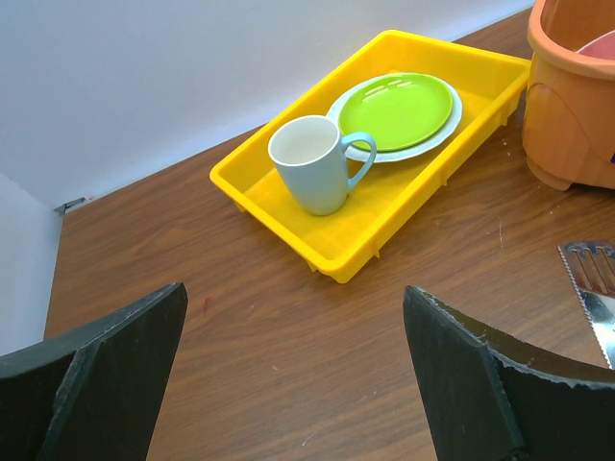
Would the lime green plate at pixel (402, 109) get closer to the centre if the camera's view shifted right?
yes
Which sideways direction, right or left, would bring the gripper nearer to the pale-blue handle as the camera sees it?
right
